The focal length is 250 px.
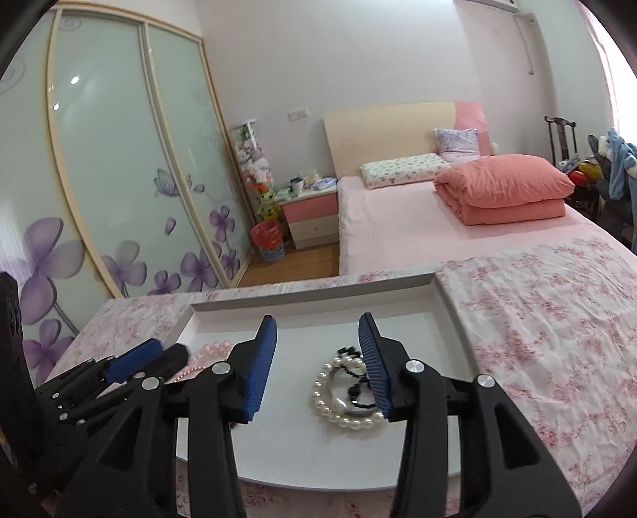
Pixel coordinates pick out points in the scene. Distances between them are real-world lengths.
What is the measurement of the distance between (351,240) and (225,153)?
1548mm

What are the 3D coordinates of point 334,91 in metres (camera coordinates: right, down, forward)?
(0.141, -1.421, 1.746)

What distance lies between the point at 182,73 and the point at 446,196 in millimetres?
2092

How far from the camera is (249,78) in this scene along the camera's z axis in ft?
5.612

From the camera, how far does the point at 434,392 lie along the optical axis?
0.062 m

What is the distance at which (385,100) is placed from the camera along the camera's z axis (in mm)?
1739

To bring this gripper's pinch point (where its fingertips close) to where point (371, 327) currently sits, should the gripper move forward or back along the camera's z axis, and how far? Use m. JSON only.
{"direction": "back", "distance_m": 0.025}

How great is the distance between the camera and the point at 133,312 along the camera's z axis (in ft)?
1.339

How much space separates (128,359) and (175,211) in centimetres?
143.8

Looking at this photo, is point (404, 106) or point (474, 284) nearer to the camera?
point (474, 284)

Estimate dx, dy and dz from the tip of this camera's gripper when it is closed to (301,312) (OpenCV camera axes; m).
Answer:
(-0.021, 0.028, 0.162)

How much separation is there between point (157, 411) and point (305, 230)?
2000 mm

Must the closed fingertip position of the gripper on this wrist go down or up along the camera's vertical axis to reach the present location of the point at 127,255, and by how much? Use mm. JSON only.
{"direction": "up", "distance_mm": 53}

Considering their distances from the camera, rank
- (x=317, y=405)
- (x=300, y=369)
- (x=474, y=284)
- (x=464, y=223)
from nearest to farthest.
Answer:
(x=317, y=405), (x=300, y=369), (x=474, y=284), (x=464, y=223)

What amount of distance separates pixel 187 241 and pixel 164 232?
21.0 centimetres

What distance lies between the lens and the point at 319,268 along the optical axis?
179.6cm

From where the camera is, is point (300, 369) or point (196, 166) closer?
point (300, 369)

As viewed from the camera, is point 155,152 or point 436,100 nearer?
point 155,152

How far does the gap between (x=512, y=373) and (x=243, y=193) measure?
2.369 m

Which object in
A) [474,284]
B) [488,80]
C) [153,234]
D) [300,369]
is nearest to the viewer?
[300,369]

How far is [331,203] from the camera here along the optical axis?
1.885 metres

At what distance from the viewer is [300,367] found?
23.0 cm

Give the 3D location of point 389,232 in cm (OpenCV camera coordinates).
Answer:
(32.6, -11.7, 108.2)

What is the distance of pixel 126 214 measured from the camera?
3.049ft

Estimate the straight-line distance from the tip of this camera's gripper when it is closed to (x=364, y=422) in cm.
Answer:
10.5

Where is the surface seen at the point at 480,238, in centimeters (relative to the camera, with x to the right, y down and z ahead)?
(67.6, -8.2, 86.0)

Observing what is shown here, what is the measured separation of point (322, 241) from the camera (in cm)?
206.2
